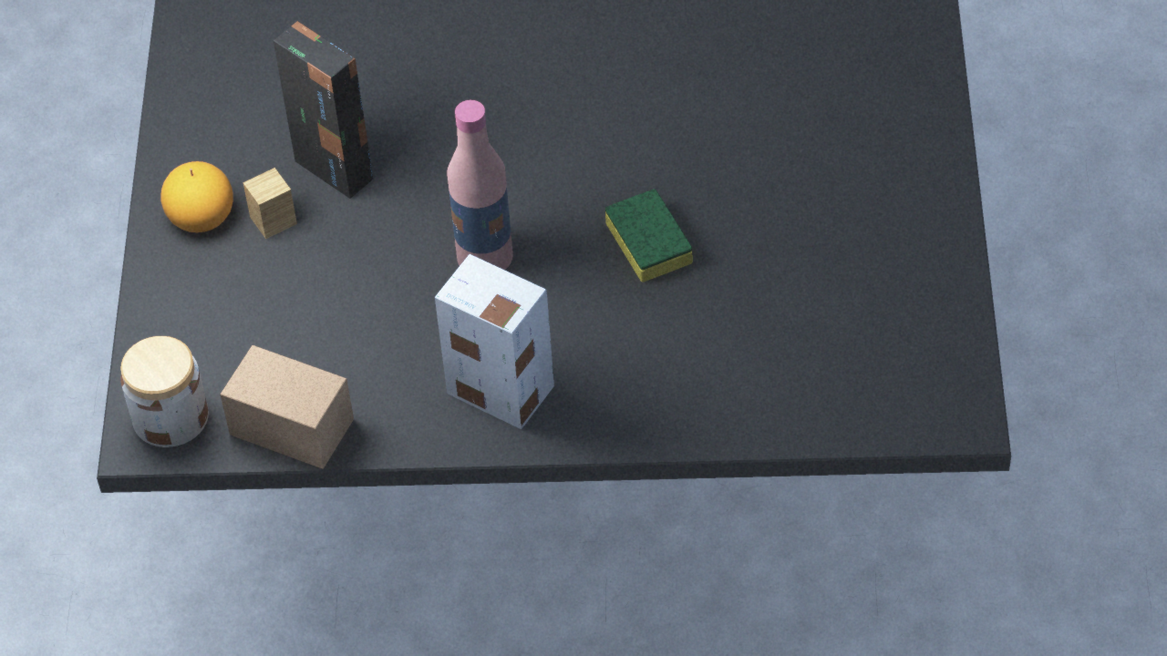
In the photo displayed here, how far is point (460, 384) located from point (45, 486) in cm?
98.1

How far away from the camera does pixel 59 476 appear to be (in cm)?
367.1

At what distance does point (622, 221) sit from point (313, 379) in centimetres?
39.1

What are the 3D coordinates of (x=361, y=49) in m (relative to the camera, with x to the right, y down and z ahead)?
(-0.252, -0.316, 3.209)

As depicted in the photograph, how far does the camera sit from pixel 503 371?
9.225 feet

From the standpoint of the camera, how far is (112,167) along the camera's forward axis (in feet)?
13.097

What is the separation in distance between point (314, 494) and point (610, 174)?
0.772 metres

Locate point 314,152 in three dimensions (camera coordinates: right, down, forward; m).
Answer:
(-0.291, -0.190, 3.060)

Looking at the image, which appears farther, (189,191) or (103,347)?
(103,347)

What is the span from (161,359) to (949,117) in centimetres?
91.1

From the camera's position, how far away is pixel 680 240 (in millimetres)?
2986

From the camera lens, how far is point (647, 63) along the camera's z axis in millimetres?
3180

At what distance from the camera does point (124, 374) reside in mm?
2821

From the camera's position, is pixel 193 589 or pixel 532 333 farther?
pixel 193 589

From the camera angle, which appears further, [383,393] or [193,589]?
[193,589]

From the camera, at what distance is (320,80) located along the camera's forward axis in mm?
2940

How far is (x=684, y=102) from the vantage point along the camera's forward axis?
3.142 m
